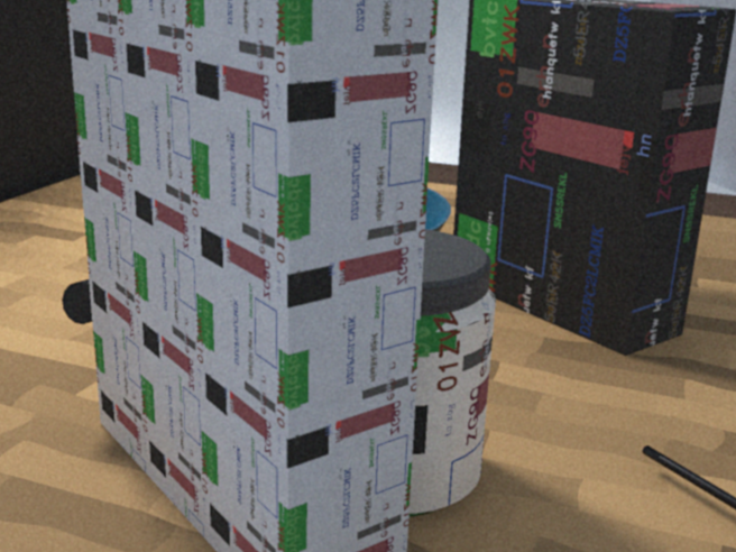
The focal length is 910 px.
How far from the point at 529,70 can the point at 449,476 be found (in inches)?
11.82

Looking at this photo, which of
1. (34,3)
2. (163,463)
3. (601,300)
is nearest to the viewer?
(163,463)

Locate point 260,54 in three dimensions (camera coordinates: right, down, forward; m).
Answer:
(-0.033, -0.067, 0.274)

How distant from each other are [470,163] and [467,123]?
28 millimetres

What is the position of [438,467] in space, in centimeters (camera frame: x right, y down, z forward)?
(3.0, 8.2, 39.3)

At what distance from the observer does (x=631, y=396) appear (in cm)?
52.1

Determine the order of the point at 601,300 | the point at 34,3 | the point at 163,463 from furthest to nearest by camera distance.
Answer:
the point at 34,3
the point at 601,300
the point at 163,463

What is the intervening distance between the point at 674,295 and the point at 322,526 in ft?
1.120

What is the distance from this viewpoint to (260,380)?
1.032 feet

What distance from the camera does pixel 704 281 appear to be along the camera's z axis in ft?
2.318

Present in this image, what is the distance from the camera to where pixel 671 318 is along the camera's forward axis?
0.591m

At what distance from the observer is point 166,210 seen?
13.86 inches

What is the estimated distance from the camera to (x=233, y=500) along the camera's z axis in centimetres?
35.2

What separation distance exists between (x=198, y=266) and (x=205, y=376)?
45 millimetres

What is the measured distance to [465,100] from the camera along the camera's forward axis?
64.2 centimetres

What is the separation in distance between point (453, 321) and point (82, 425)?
215mm

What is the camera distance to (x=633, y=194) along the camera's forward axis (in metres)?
0.544

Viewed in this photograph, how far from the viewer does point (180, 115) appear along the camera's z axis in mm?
327

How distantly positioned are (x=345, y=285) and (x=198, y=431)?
0.357 feet

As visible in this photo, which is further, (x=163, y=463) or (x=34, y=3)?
(x=34, y=3)

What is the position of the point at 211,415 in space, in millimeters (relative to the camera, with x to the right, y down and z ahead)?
(-61, 55, 354)
